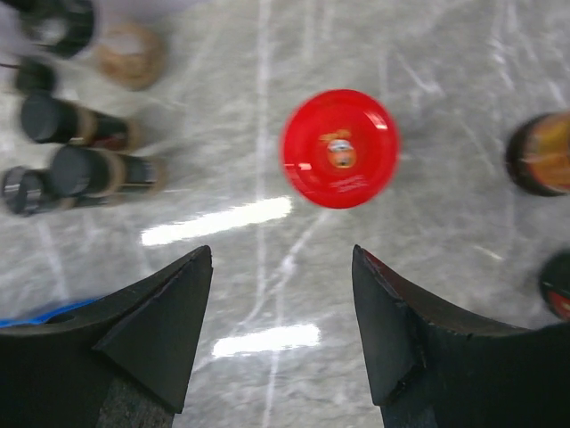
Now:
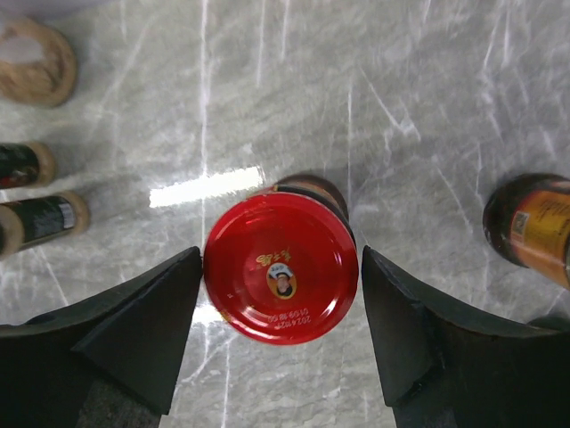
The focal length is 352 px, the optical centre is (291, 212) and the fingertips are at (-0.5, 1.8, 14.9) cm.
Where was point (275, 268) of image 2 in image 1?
[336, 143]
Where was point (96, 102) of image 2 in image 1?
[176, 82]
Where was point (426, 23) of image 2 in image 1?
[443, 3]
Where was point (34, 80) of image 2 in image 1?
[133, 66]
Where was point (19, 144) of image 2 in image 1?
[116, 116]
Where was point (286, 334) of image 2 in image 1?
[345, 196]
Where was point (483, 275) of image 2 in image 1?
[508, 213]
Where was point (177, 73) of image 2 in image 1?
[241, 56]
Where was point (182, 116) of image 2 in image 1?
[244, 90]
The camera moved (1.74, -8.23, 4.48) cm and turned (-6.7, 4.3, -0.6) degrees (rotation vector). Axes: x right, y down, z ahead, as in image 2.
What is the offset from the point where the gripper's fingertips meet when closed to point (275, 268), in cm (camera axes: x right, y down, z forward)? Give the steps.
Same point in image 1: (336, 143)
Lens distortion: small
With the camera's turn undone = (336, 143) rotated by (6.7, -4.3, 0.6) degrees = (311, 100)
Shift in y = 100 - 268 = -168 px
Pixels from centre = 100 - 212 = -112 px
Depth = (focal length * move down - pixels from centre * move ahead) / shift = (352 * (-8.23) - (-112) * 4.48) / (-168) = (-2896.96 - (-501.76)) / (-168) = -2395.2 / (-168) = 14.3 cm
Right of the camera = (x - centre x) * depth / focal length = (275 - 291) * 14.3 / 352 = -0.7 cm
Down from the camera = (y - centre y) * depth / focal length = (268 - 212) * 14.3 / 352 = 2.3 cm
Offset = (right, down, depth) - fingertips = (-0.7, 2.3, 14.3) - (-0.5, 1.8, 14.9) = (-0.2, 0.5, -0.6) cm
Between the fingers? yes
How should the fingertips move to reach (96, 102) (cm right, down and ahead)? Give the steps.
Same point in image 1: (176, 82)
Lens distortion: small
With the camera's turn undone = (176, 82) rotated by (6.7, -4.3, 0.6) degrees = (141, 27)
Shift in y = 27 - 102 = -75 px
Pixels from centre = 27 - 212 = -185 px
Depth = (focal length * move down - pixels from centre * move ahead) / shift = (352 * (-8.23) - (-185) * 4.48) / (-75) = (-2896.96 - (-828.8)) / (-75) = -2068.16 / (-75) = 27.6 cm
Right of the camera: about -15.5 cm
Down from the camera: about -8.7 cm
Offset = (right, down, depth) - fingertips = (-15.5, -8.7, 27.6) - (-0.5, 1.8, 14.9) = (-15.0, -10.5, 12.7) cm
Between the fingers? no
